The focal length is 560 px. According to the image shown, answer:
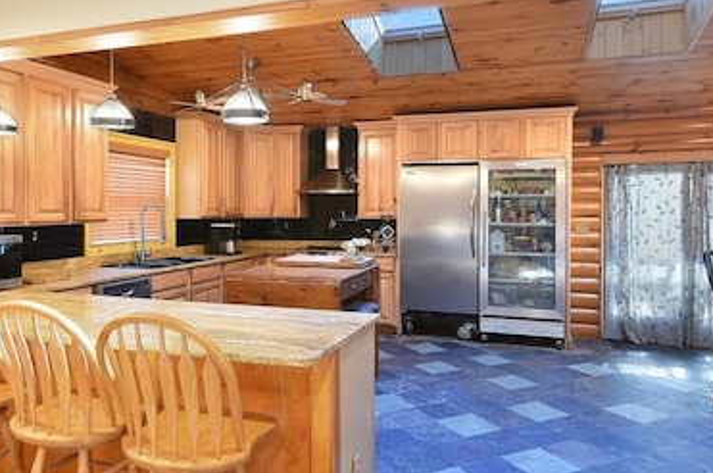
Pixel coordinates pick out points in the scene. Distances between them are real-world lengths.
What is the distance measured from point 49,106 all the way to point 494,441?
3467 mm

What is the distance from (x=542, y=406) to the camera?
12.7 ft

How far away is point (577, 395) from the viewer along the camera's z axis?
412 cm

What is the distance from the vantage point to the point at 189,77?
16.2ft

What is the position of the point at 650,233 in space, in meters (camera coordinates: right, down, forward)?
(2.78, -0.03, 5.59)

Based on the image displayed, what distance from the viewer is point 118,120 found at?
127 inches

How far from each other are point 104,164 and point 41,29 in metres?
1.99

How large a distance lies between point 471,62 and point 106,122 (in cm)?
286

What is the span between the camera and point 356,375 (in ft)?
7.41

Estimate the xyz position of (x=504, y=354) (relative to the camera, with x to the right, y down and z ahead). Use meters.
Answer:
(1.30, 1.05, 5.17)

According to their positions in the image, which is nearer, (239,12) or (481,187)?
(239,12)

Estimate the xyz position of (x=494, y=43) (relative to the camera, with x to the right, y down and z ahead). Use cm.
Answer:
(102, -144, 425)

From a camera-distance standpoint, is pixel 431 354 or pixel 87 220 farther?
pixel 431 354

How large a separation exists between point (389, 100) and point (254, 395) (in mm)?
3916

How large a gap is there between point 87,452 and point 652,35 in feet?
14.9

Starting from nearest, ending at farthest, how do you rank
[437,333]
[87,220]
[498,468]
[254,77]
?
1. [498,468]
2. [87,220]
3. [254,77]
4. [437,333]

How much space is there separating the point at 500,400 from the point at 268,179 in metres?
3.48

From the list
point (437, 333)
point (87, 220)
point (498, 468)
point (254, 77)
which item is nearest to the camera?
point (498, 468)

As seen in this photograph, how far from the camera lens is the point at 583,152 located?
18.7 feet

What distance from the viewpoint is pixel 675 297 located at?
5575mm

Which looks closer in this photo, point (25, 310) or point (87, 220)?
point (25, 310)

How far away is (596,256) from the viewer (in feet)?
18.8

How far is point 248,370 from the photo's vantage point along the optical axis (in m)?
2.11
